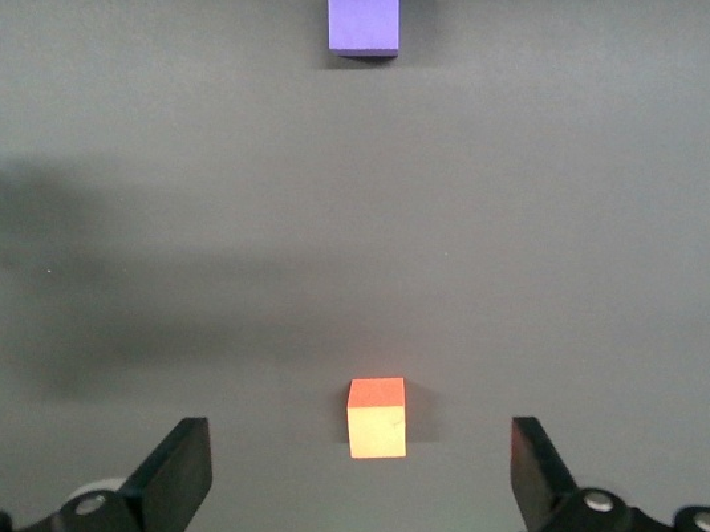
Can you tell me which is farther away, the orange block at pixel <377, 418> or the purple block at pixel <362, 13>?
the orange block

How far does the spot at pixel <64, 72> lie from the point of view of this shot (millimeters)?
526 millimeters

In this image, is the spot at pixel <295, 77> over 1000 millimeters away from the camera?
no

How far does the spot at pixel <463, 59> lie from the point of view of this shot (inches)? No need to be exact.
19 inches

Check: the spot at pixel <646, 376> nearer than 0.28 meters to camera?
no

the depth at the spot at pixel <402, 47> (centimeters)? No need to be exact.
49 centimeters

